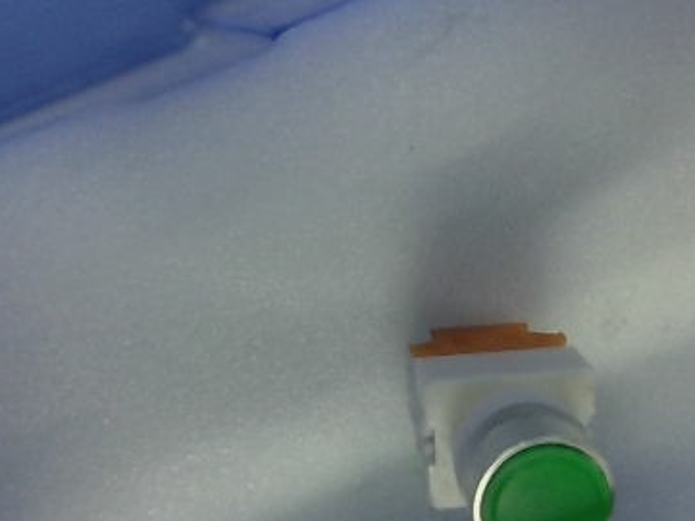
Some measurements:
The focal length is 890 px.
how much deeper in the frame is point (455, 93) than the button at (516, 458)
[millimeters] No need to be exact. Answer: 51 mm
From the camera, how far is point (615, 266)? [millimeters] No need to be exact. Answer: 246 mm
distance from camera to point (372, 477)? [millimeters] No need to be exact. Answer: 261 mm
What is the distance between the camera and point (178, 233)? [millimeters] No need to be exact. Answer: 242 mm
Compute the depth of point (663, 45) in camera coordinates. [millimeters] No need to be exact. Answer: 232 mm
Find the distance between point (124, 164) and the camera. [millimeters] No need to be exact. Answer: 237 mm
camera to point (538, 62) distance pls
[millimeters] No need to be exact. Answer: 232 mm
